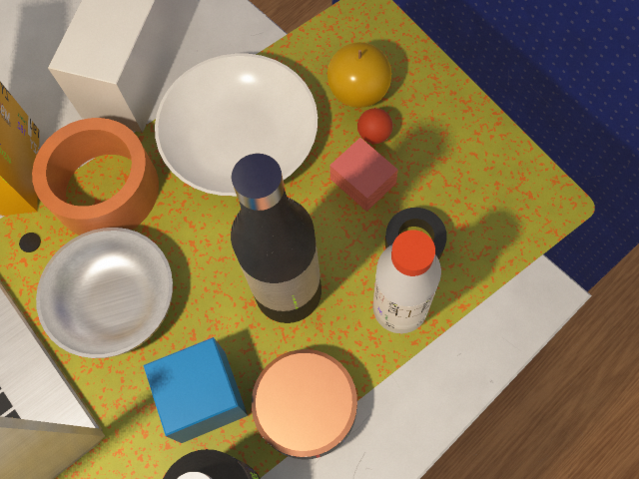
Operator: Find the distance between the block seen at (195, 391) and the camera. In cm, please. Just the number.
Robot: 55.4
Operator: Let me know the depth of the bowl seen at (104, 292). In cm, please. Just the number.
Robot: 64.4
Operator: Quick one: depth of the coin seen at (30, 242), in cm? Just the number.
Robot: 66.6
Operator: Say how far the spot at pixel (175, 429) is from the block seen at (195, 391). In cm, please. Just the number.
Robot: 3.1
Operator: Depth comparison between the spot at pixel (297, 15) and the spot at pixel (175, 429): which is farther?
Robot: spot at pixel (297, 15)
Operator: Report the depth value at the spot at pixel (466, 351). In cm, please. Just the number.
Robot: 61.5
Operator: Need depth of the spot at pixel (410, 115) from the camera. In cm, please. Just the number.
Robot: 70.1
